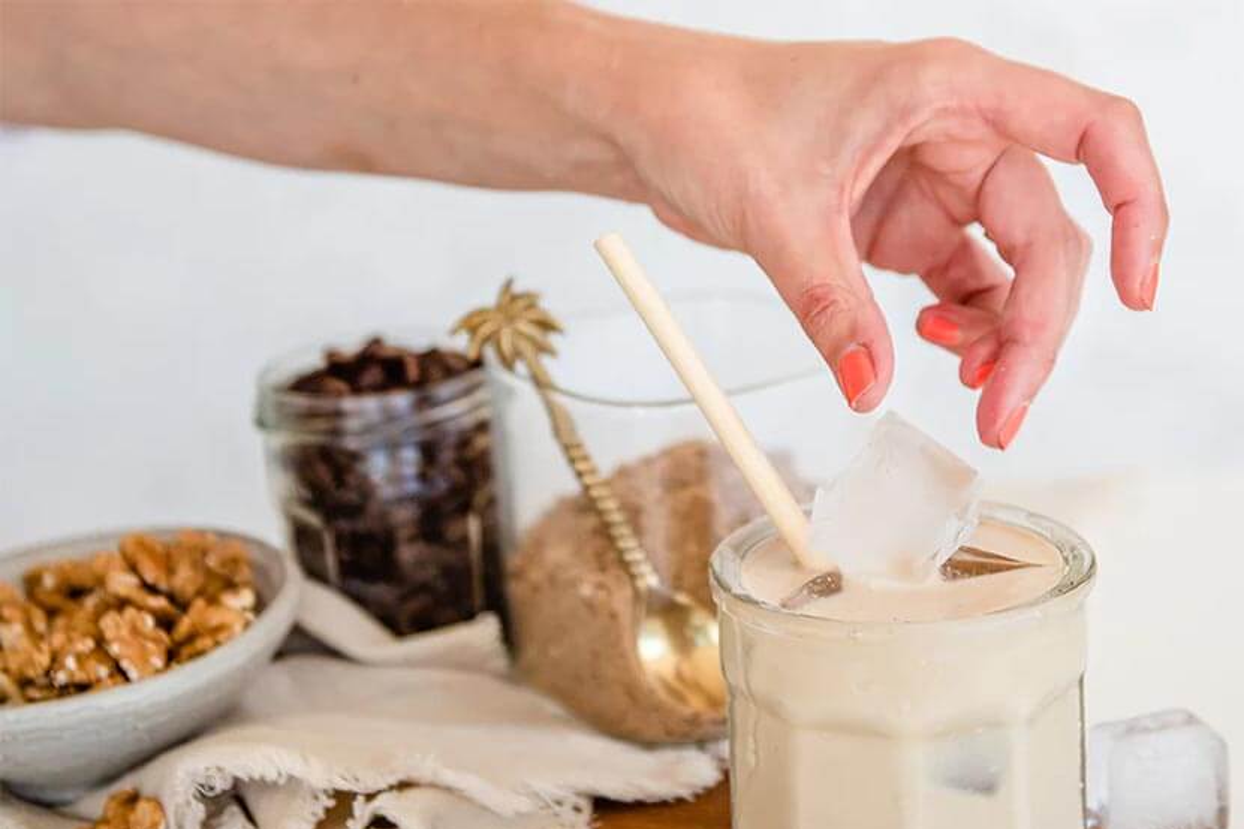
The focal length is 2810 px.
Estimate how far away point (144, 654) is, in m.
0.666
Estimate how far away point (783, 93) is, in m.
0.631
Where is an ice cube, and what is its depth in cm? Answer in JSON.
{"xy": [895, 508], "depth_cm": 57.7}
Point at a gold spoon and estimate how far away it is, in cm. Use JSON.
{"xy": [656, 603], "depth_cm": 69.3}
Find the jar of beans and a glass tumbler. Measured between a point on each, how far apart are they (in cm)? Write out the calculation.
Jar of beans: pixel (385, 478), depth: about 75.8 cm
Glass tumbler: pixel (909, 774), depth: about 56.3 cm
Offset in the image plane: about 14.4 cm
Depth offset = 75.8 - 56.3 = 19.5 cm
Straight-line distance = sqrt(offset in the image plane^2 + depth offset^2) = sqrt(14.4^2 + 19.5^2) = 24.2 cm
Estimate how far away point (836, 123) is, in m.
0.626
